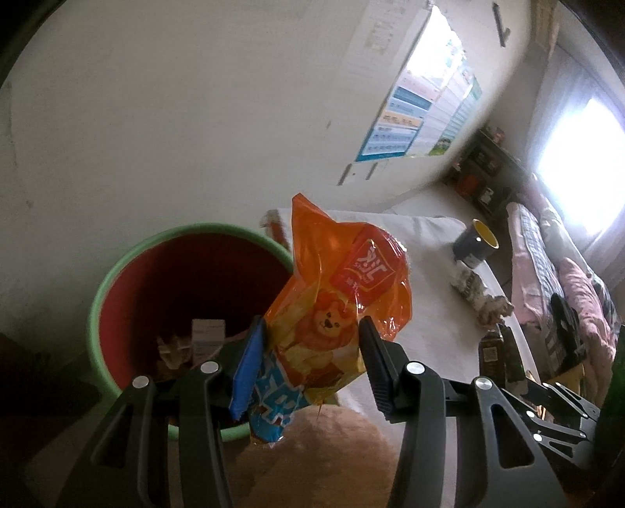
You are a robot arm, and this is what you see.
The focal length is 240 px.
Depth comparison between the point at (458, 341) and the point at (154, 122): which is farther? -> The point at (458, 341)
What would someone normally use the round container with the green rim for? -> Holding rubbish
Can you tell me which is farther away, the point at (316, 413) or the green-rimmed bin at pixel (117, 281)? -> The green-rimmed bin at pixel (117, 281)
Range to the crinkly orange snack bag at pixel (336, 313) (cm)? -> Approximately 11.2 centimetres
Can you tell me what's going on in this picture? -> A black gripper holds a shiny, colourful plastic packet near a round bin and a covered table, in a room with a bright window.
